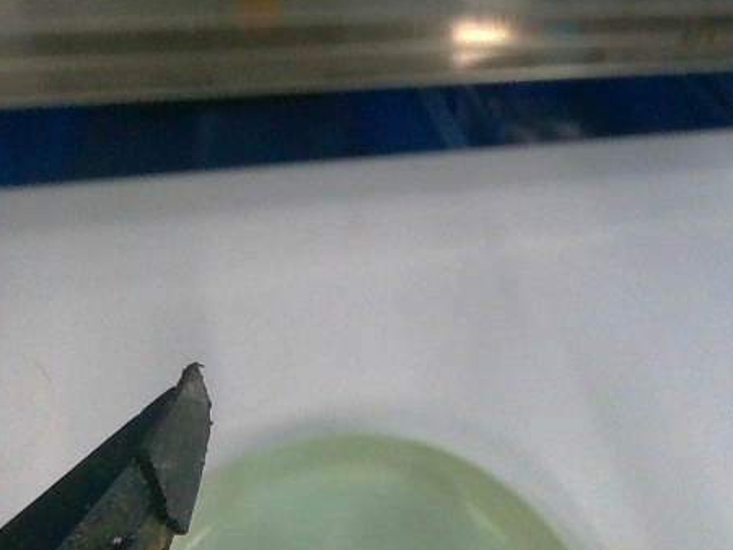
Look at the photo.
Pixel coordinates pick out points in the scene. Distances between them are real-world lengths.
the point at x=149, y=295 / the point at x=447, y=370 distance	14.4 centimeters
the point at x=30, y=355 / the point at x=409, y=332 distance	16.7 centimeters
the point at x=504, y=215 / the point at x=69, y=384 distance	23.4 centimeters
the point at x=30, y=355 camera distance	29.5 centimeters
